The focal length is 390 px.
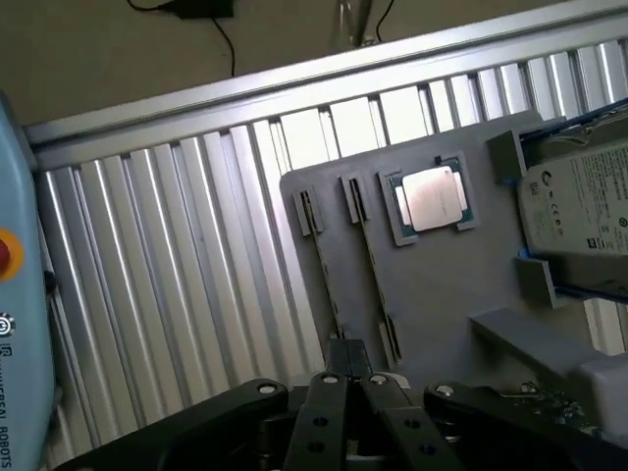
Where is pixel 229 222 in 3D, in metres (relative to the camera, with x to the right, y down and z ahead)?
(-0.066, -0.014, 0.305)

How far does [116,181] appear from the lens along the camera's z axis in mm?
303

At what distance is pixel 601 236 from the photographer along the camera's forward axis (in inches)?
8.52

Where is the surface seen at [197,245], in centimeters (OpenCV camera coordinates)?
(-9.2, 0.5, 30.8)

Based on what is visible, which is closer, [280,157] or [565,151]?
[565,151]

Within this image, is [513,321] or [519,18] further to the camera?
[519,18]

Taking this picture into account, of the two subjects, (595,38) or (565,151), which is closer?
(565,151)

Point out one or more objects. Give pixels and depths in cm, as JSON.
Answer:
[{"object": "hard drive", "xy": [583, 210], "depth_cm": 22.5}, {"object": "square silver processor", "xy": [433, 196], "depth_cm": 28.1}, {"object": "grey holder", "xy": [443, 286], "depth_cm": 29.7}]

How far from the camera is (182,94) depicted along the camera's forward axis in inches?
11.75

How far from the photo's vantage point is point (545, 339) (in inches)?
8.80

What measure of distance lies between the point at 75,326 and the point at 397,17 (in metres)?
1.173

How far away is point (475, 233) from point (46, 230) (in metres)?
0.336

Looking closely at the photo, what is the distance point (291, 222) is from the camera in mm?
301

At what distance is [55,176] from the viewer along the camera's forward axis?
30.3 cm

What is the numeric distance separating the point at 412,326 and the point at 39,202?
12.14 inches

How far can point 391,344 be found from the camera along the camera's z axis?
28.4cm

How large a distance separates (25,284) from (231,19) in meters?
1.087

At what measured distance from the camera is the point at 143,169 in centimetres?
30.3
